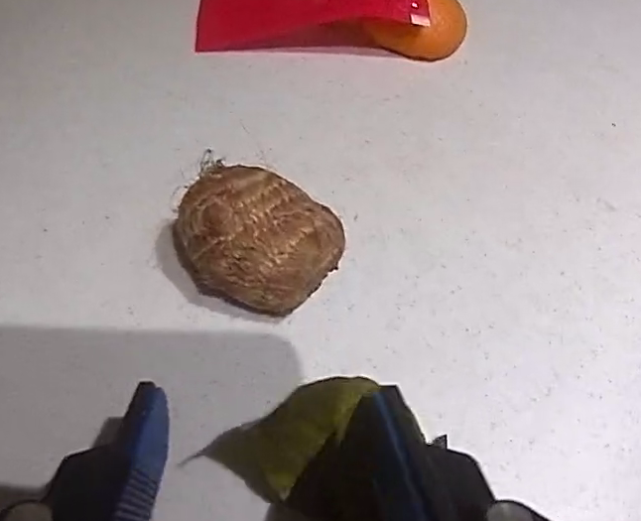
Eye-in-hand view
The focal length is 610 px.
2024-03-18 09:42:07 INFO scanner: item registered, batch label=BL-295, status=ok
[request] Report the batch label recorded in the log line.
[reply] The batch label recorded is BL-295.
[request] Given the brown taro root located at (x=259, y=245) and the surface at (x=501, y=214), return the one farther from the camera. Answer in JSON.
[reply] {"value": "surface at (x=501, y=214)"}
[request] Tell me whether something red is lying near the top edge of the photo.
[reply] Yes, there is a flat red item near the top edge.
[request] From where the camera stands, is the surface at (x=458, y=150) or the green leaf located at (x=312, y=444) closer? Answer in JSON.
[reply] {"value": "green leaf located at (x=312, y=444)"}
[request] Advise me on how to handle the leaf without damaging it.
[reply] Grip it lightly to avoid tearing.
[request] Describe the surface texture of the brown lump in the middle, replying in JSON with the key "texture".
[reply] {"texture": "rough and fibrous"}
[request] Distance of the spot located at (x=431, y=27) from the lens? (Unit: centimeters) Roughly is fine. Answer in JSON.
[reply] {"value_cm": 23}
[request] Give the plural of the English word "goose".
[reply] Geese
